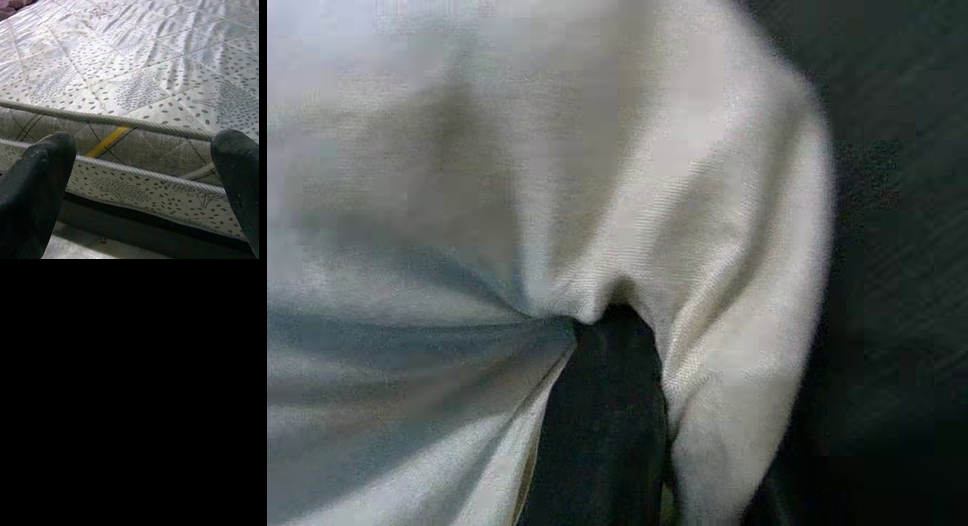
I'd like to know the distance between the surface at [106, 177] and the surface at [6, 92]. (in mm) 239 mm
How far away does the surface at [6, 92] sit from the point where this was shot (mm)? 398 mm
The surface at [108, 15] farther than the surface at [5, 64] by (mm)? 162 mm
What depth does the camera see the surface at [108, 183] at (mm)? 374 mm
Depth-wise, which is further back, the surface at [106, 177] or the surface at [56, 58]? the surface at [56, 58]
